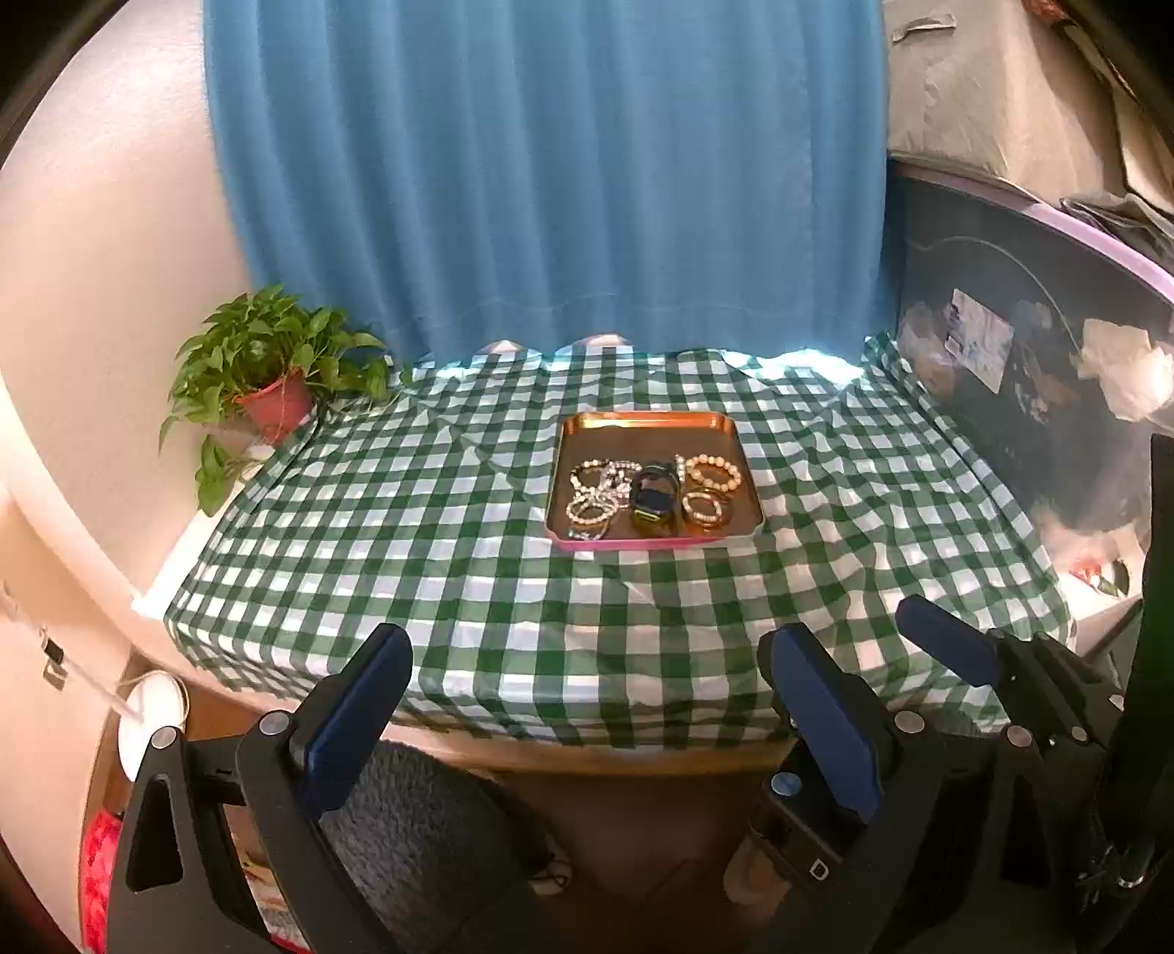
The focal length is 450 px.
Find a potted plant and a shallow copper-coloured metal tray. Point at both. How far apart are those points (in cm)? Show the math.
Potted plant: at (266, 359), depth ≈ 60.6 cm
Shallow copper-coloured metal tray: at (596, 435), depth ≈ 65.3 cm
Gap in the image plane ≈ 58.4 cm
Depth gap = 65.3 − 60.6 = 4.7 cm
Distance = √(gap in the image plane² + depth gap²) = √(58.4² + 4.7²) = 58.6 cm
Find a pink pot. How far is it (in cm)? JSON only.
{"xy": [279, 405], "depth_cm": 64.0}
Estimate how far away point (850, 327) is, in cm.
68.2
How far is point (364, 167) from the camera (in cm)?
55.7
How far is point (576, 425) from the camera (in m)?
0.665
